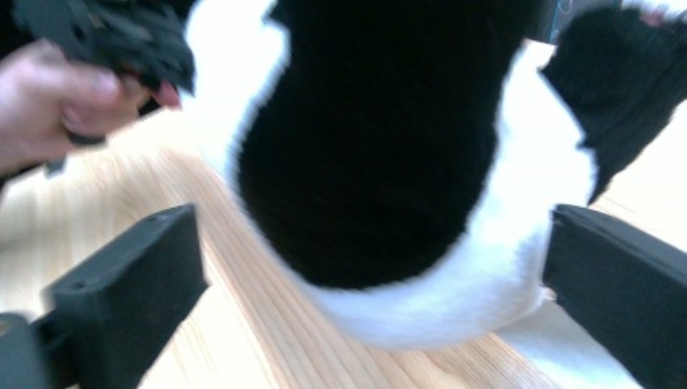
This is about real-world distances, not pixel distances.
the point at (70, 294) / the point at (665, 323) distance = 9.8 cm.
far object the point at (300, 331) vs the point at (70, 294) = The point at (300, 331).
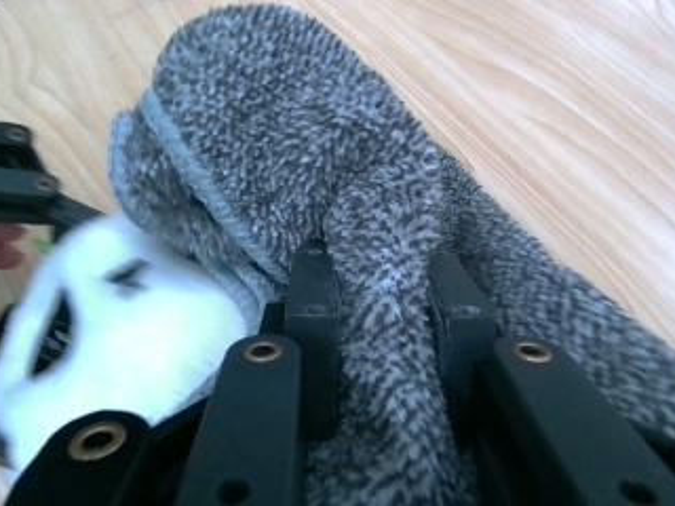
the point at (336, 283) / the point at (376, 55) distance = 22.5 cm.
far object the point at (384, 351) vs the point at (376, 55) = The point at (376, 55).
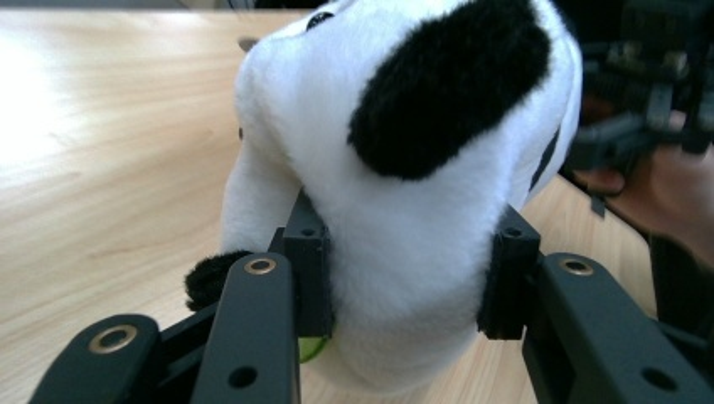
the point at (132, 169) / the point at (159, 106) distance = 7.5 cm.
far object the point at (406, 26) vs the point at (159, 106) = The point at (159, 106).
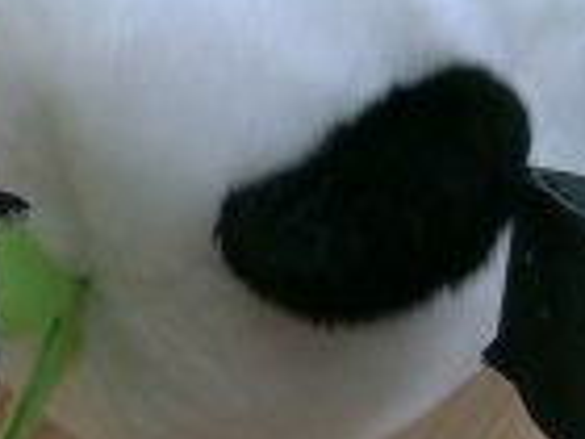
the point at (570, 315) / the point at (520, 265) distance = 1.2 cm.
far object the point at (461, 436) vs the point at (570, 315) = The point at (461, 436).
